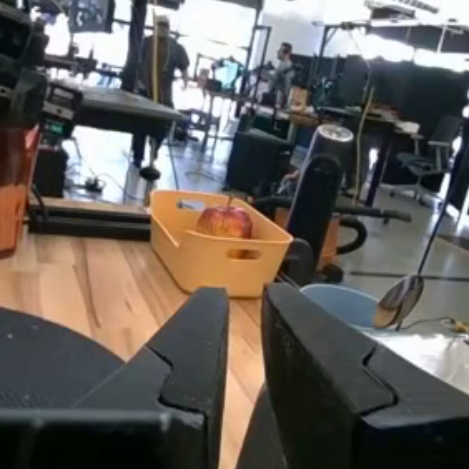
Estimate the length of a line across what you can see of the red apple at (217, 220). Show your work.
Physical span: about 7.0 cm
Edges: (199, 219), (252, 224)
Span in pixels = sqrt((252 - 199)^2 + (224 - 219)^2) = 53 px
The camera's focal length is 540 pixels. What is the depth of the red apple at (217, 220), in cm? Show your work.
Depth = focal length * physical span / span in pixels = 540 * 7.0 / 53 = 71.3 cm
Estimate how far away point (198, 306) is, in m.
0.091
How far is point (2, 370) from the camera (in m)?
0.417
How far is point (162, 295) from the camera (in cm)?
62.0
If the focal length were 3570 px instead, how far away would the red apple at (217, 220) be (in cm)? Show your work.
Depth = focal length * physical span / span in pixels = 3570 * 7.0 / 53 = 471.5 cm
